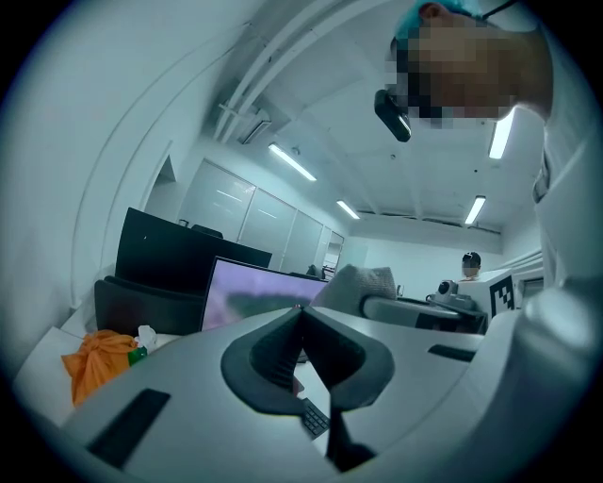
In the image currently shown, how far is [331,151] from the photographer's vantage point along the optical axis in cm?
260.8

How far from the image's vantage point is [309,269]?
185.7 cm

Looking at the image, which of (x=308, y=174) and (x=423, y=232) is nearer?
(x=308, y=174)

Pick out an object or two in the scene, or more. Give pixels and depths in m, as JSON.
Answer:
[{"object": "monitor", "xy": [250, 297], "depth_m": 0.340}]

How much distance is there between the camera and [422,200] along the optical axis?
10.316ft

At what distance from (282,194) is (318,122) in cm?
173.4

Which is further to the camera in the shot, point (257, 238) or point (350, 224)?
point (350, 224)

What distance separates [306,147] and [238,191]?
181.2 cm

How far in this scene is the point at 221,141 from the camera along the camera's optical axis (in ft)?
7.116

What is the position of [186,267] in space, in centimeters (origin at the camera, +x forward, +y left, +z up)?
(44.7, 42.5, -11.0)

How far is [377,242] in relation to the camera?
176.40 inches

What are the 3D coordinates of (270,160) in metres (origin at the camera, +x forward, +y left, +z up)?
(2.982, 0.652, 1.761)

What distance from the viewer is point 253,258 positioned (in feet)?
2.127

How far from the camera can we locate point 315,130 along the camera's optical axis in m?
2.272

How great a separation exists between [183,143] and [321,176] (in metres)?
3.370

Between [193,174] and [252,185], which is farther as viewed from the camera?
[252,185]

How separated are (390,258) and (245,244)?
13.809 ft

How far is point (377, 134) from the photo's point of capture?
2.011 metres
